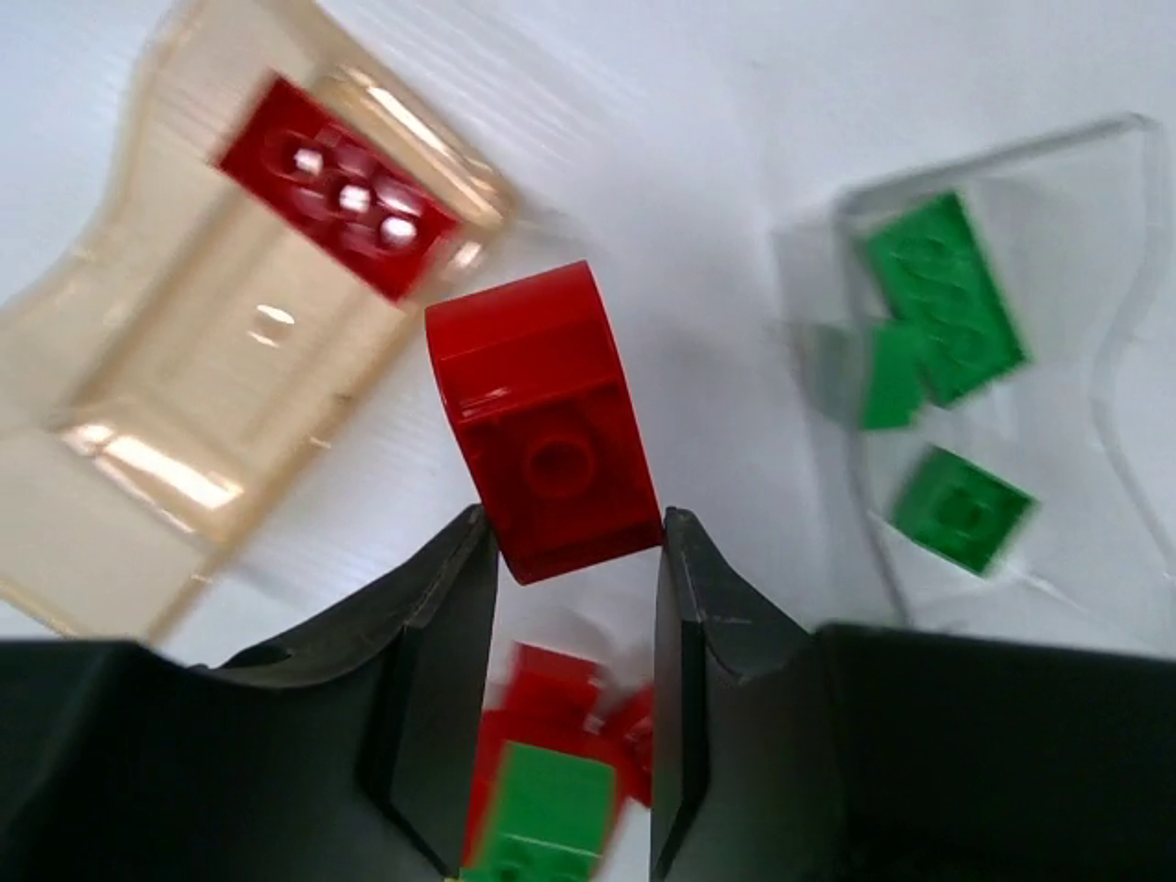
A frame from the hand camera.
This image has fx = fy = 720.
Query: For a grab at the centre of this view, which way should the robot correct to get the green brick at [958, 509], left or right?
Result: right
Query: Should a rope on the green brick at [958, 509] be pulled rightwards to centre it in the frame?
Result: no
